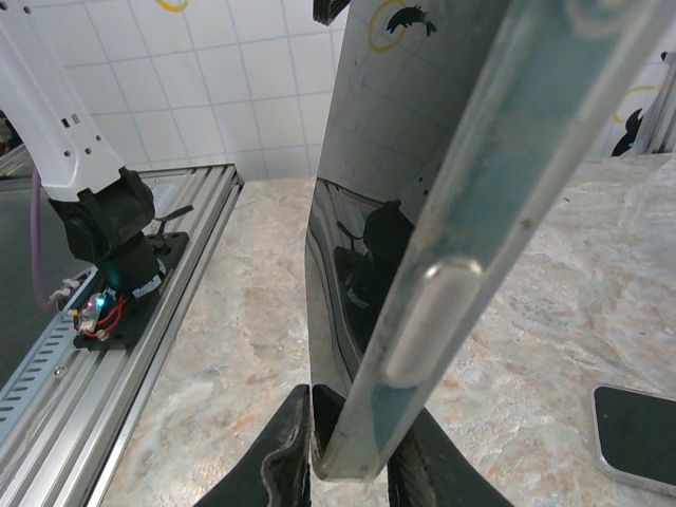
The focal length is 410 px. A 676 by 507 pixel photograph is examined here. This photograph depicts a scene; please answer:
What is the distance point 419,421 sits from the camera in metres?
0.072

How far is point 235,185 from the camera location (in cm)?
73.1

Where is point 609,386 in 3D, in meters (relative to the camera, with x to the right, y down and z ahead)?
(0.218, 0.107, 0.333)

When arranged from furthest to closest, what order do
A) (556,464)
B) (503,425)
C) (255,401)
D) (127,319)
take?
(127,319) → (255,401) → (503,425) → (556,464)

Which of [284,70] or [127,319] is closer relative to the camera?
[127,319]

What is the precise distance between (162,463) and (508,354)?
317 mm

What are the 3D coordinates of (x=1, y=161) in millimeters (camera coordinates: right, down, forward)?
(-693, -189, 832)

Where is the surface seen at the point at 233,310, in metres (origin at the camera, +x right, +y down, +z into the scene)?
(-0.122, 0.063, 0.466)

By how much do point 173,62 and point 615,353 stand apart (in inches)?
27.53

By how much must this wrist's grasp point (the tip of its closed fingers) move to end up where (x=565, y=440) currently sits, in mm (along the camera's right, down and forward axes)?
(171, 110, 223)

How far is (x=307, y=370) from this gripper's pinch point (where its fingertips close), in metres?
0.308

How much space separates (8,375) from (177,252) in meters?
0.220

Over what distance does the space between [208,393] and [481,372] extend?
0.825 feet

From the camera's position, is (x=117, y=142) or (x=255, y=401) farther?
(x=117, y=142)

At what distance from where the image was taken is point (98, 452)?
0.350 metres

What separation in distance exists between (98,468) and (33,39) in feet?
1.178

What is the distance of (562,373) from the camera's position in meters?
0.363

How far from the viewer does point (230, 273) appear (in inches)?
20.38

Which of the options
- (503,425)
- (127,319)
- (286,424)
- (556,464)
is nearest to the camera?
(286,424)

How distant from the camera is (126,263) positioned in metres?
0.457

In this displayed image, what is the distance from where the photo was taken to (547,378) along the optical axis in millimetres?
361

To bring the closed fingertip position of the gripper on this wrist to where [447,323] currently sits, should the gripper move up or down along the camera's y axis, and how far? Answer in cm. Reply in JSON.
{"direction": "up", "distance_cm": 2.6}

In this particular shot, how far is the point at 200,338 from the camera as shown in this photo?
438mm

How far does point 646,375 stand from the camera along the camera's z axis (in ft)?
1.160

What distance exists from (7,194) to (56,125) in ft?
1.786

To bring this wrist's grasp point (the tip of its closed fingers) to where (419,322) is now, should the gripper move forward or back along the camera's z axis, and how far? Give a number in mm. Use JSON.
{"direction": "back", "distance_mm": 44}

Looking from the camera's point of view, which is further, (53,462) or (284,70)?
(284,70)
